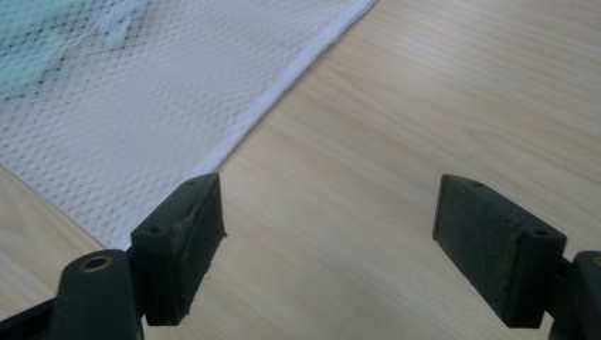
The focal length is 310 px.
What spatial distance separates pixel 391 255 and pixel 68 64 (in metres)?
0.25

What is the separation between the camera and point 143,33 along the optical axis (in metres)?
0.23

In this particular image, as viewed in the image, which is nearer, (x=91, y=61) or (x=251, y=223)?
(x=251, y=223)

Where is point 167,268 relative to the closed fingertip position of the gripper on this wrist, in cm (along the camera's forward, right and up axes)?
(-4.7, -3.7, -1.5)

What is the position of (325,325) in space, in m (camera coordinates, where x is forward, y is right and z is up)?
(0.143, 0.012, -0.073)

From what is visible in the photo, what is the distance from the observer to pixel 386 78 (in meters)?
0.21

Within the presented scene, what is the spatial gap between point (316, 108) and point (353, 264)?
0.10 metres

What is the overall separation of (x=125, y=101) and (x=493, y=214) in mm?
216

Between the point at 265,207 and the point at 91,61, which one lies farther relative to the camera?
the point at 91,61

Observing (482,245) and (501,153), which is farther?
(501,153)

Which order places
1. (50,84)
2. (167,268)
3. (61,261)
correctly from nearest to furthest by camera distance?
(167,268), (61,261), (50,84)

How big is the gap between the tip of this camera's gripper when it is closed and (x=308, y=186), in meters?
0.06

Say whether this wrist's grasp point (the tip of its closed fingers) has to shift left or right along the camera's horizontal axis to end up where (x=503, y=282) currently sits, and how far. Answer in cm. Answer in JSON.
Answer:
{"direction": "right", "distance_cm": 3.9}

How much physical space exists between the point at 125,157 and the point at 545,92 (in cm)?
27.2

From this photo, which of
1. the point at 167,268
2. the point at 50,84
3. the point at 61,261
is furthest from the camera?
the point at 50,84

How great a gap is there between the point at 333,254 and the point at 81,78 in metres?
0.21

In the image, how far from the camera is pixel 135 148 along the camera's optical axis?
188 millimetres

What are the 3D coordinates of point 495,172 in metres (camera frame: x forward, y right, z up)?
(0.177, 0.113, -0.001)

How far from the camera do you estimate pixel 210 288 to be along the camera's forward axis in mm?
151

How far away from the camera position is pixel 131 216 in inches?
6.64

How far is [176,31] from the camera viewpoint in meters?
0.23

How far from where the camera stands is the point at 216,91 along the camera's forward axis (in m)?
0.21

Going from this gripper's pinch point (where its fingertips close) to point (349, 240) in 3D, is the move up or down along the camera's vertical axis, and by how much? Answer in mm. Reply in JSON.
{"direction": "down", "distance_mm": 30}

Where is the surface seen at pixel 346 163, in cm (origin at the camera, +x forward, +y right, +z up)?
(18.1, 2.7, 0.4)

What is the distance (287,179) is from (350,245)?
0.167 feet

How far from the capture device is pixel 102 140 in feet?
0.63

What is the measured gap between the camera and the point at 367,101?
0.20m
